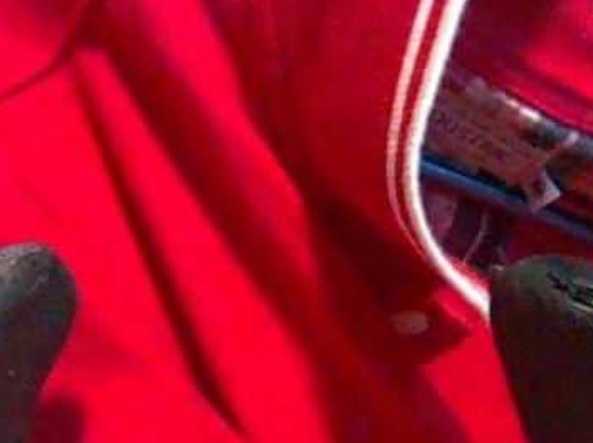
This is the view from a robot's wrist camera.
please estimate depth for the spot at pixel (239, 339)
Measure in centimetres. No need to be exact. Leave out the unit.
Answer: 15
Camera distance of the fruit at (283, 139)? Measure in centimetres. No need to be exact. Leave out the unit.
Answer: Not visible.
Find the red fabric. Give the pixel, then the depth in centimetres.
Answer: (227, 247), 15 cm
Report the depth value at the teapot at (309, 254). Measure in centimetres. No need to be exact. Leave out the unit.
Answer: No teapot in view.
